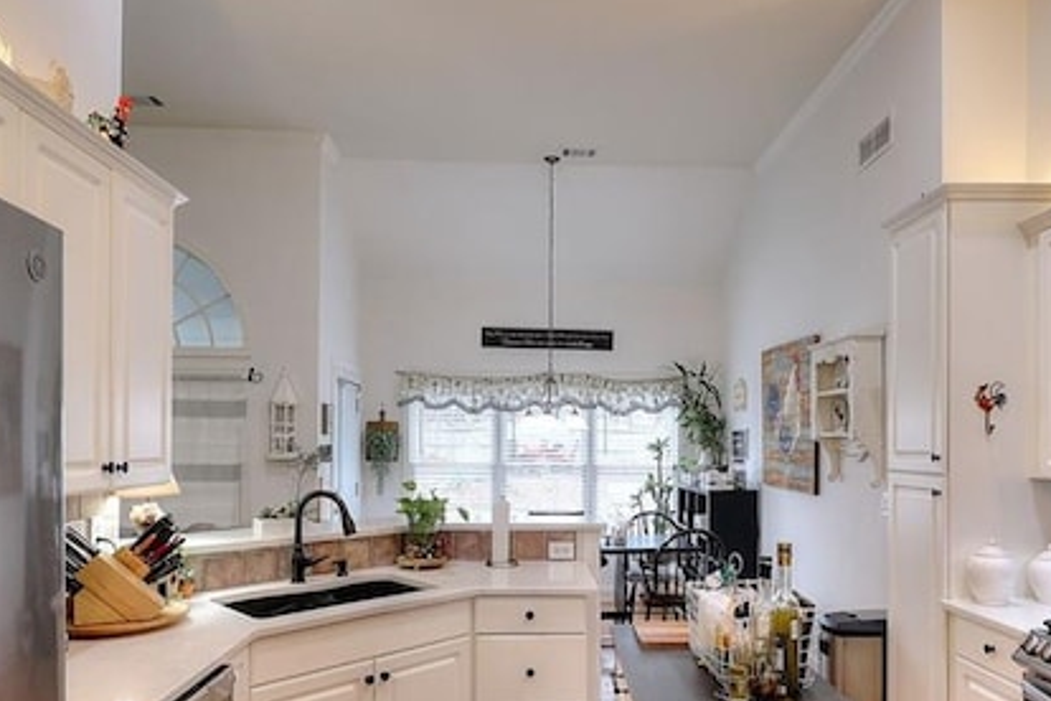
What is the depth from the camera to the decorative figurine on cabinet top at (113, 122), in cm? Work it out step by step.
Edge pixels: (121, 95), (120, 149)
Actual span parallel to the image plane ≈ 16.4 cm
Span in pixels = √((121 - 120)² + (149 - 95)²) = 54 px
Focal length ≈ 780 px
Depth = focal length × actual span / span in pixels = 780 × 16.4 / 54 = 236.9 cm
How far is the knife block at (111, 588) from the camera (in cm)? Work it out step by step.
Edge pixels: (71, 605), (165, 606)
Actual span parallel to the image plane ≈ 28.0 cm
Span in pixels = √((165 - 71)² + (606 - 605)²) = 94 px
Depth = focal length × actual span / span in pixels = 780 × 28.0 / 94 = 232.3 cm
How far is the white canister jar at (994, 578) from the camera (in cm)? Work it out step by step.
Edge pixels: (991, 542), (991, 606)
Actual span parallel to the image plane ≈ 23.2 cm
Span in pixels = 606 - 542 = 64 px
Depth = focal length × actual span / span in pixels = 780 × 23.2 / 64 = 282.8 cm
